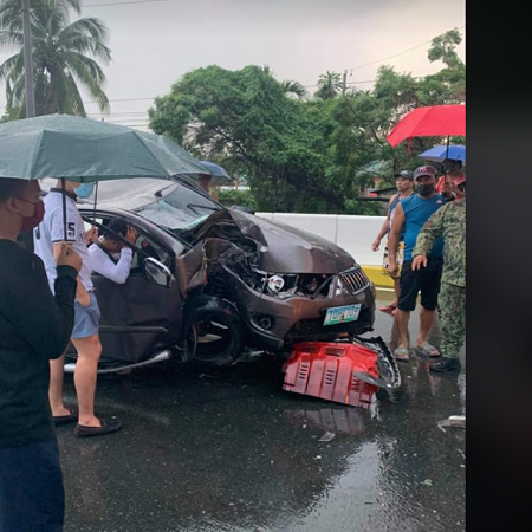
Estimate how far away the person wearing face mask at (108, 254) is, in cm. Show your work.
Endpoints: (115, 219), (116, 283)
True size ≈ 37.6 cm
Size in pixels = √((116 − 115)² + (283 − 219)²) = 64 px
Focal length ≈ 660 px
Distance from the camera = focal length × true size ÷ size in pixels = 660 × 37.6 ÷ 64 = 387.8 cm
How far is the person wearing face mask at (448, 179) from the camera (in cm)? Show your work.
Endpoints: (460, 160), (447, 198)
True size ≈ 27.4 cm
Size in pixels = √((460 − 447)² + (198 − 160)²) = 40 px
Distance from the camera = focal length × true size ÷ size in pixels = 660 × 27.4 ÷ 40 = 452.1 cm
